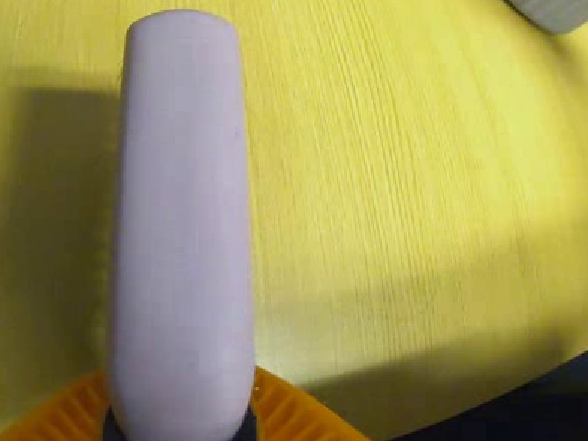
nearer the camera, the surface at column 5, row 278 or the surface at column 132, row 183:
the surface at column 132, row 183
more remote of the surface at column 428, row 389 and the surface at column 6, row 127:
the surface at column 428, row 389
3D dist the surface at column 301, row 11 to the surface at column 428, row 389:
30 centimetres
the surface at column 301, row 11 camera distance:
31 centimetres
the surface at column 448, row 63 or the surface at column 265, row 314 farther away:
the surface at column 448, row 63
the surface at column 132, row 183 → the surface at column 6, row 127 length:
14 centimetres
